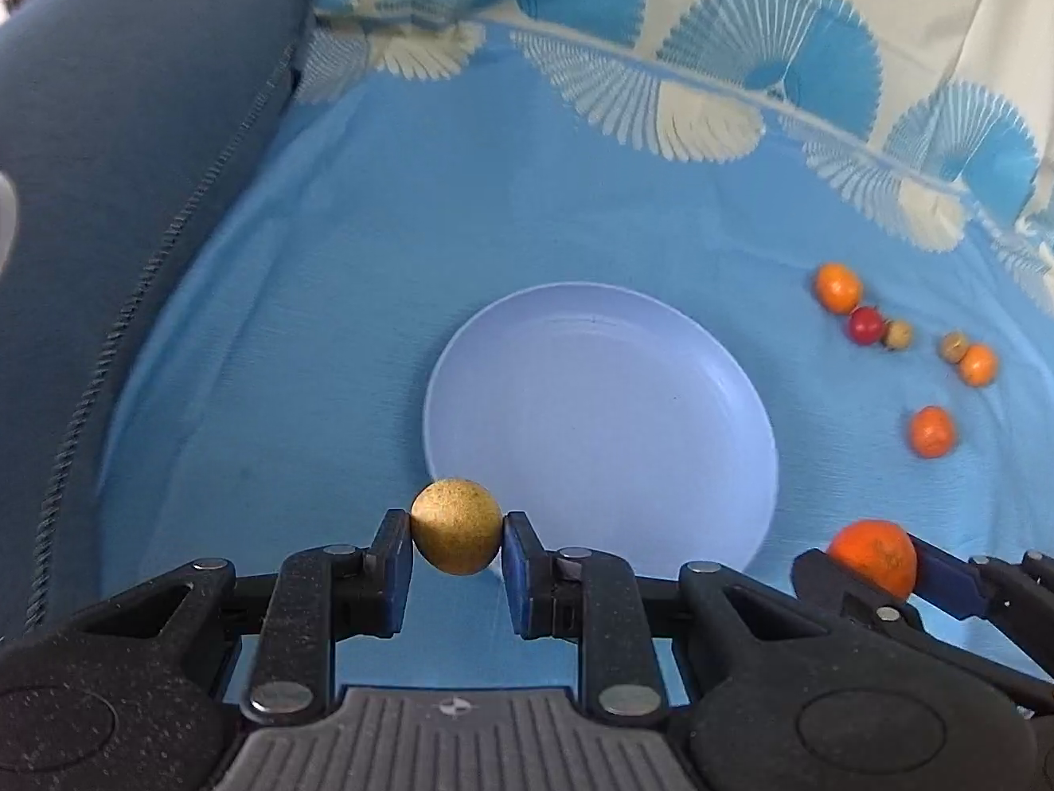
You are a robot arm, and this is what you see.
To grasp the small yellow-brown fruit at column 455, row 523, the gripper must open about 0.8 inches.
The pale blue plate at column 603, row 407 sits 12.8 inches from the camera.
Measured in 3D, the distance from the pale blue plate at column 603, row 407 to the small yellow-brown fruit at column 455, row 523 is 8.2 inches.
